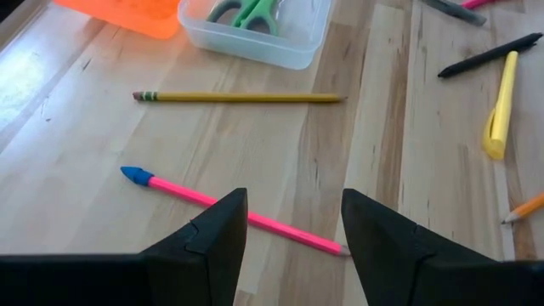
Operator: For alignment with the blue cap at (136, 176), is a left correction of the hand required?
Robot: yes
Operator: I need to center on the yellow pencil at (238, 97). Shift left or right?
Robot: left
Operator: What's the remaining forward stroke to the yellow pencil at (238, 97)?
Robot: 151 mm
